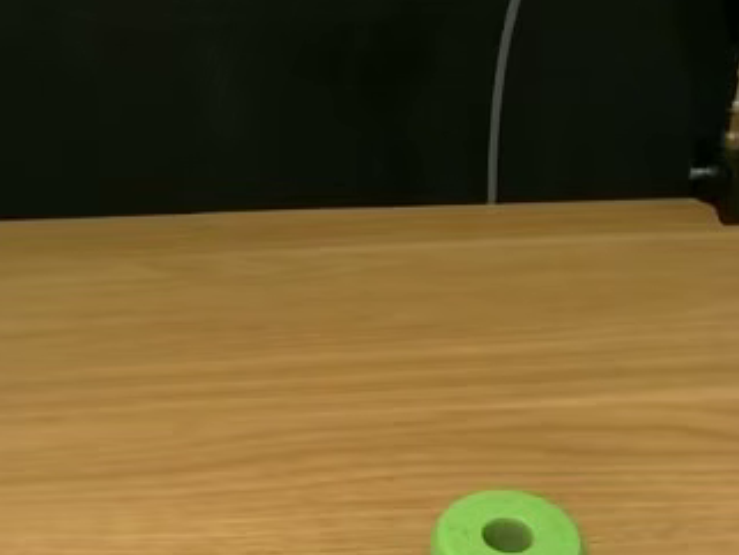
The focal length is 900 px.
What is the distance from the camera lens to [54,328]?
18.51 inches

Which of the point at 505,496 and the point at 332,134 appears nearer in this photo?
the point at 505,496

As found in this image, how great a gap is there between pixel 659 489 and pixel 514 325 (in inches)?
5.44

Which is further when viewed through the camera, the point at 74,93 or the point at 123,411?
the point at 74,93

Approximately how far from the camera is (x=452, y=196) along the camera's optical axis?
0.74 metres

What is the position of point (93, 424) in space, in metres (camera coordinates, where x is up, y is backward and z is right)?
(-0.065, -0.389, -0.122)

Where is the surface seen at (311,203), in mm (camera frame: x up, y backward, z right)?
(59, -743, -48)

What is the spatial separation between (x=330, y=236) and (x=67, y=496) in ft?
0.89

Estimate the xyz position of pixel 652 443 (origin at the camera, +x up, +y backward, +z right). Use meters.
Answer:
(-0.069, -0.374, 0.117)

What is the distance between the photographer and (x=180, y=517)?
33.4cm

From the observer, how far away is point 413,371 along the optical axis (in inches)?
16.86

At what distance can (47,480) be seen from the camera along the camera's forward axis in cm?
35.5

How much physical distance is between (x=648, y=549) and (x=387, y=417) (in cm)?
12.4

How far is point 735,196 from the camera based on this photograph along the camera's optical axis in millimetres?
581

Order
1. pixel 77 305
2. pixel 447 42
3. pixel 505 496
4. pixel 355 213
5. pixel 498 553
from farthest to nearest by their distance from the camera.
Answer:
pixel 447 42 > pixel 355 213 > pixel 77 305 > pixel 505 496 > pixel 498 553

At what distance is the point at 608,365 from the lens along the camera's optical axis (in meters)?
0.43

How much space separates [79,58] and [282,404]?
40.1 cm

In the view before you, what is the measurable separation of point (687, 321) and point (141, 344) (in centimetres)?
28.0

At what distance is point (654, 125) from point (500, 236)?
0.22 metres

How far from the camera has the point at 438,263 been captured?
21.13 inches

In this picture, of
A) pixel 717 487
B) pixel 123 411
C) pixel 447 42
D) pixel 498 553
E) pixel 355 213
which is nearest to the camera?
pixel 498 553

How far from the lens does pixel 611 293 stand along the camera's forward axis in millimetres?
499

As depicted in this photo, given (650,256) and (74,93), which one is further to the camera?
(74,93)
